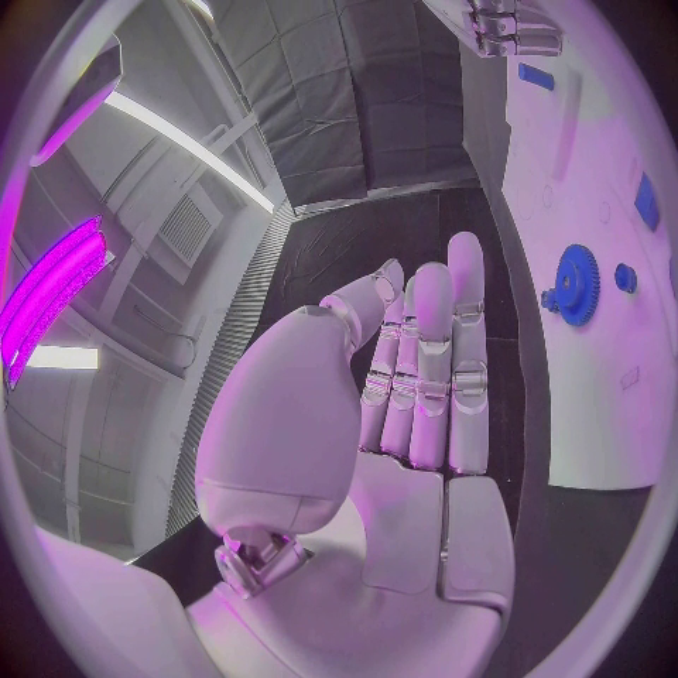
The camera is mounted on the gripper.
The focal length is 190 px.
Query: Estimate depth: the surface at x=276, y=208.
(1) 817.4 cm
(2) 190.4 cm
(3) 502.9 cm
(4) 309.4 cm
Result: (2)
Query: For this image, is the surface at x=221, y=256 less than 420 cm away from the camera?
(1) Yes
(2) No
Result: (1)
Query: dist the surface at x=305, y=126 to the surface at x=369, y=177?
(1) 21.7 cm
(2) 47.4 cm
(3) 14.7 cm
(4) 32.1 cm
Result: (2)
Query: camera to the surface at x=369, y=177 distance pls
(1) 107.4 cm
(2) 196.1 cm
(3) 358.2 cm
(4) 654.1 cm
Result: (1)
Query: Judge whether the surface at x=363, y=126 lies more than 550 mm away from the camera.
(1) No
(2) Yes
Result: (2)
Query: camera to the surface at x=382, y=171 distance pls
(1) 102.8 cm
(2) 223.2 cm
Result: (1)
